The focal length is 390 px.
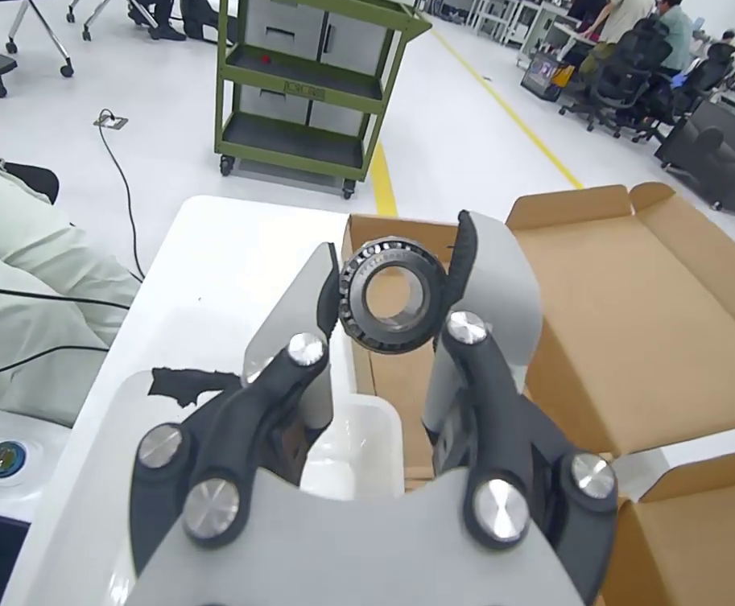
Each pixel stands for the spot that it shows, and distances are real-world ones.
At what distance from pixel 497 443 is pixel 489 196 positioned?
6.584ft

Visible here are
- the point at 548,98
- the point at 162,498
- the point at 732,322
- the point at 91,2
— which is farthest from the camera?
the point at 548,98

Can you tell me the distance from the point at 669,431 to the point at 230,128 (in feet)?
5.55

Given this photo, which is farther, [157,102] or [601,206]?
[157,102]

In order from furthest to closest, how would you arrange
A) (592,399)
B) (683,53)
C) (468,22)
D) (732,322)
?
(468,22), (683,53), (732,322), (592,399)

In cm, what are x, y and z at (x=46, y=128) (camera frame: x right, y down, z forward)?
(-134.6, -71.5, 147.6)

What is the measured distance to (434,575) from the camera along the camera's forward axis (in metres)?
0.06

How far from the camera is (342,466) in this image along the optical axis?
35.7 centimetres

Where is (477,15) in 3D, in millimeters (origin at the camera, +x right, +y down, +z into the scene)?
(1428, -3730, 4412)

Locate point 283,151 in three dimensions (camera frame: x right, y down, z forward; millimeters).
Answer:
(-353, -620, 1518)

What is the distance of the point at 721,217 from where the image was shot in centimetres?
258.2

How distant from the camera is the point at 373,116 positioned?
148.0 cm

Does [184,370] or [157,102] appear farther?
[157,102]

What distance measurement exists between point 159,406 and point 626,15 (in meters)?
4.13

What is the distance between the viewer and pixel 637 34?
8.610ft

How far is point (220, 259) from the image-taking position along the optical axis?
48.6cm

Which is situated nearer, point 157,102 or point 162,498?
point 162,498

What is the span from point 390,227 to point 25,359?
19.63 inches

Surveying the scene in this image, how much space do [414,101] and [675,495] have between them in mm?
2760

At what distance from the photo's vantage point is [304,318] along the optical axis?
9.9 centimetres

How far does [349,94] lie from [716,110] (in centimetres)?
292.6

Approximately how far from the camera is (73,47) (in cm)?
198.6

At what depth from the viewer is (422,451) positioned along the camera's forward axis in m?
0.38
